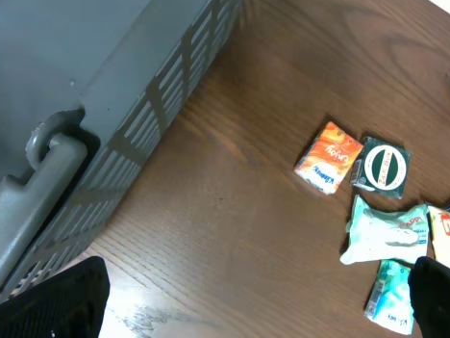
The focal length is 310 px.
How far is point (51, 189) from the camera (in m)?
0.095
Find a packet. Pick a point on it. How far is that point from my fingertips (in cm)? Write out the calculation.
Where the fingertips would meet: at (253, 275), depth: about 9.5 cm
Packet: at (389, 235), depth: about 36.6 cm
Forward = object depth - fingertip depth = 36.6 - 9.5 = 27.1 cm
Right of the fingertips: about 15.8 cm
Down from the fingertips: about 4.9 cm
Straight-line distance = sqrt(forward^2 + right^2 + down^2) = sqrt(27.1^2 + 15.8^2 + 4.9^2) = 31.7 cm
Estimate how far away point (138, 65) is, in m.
0.109
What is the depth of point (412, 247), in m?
0.368
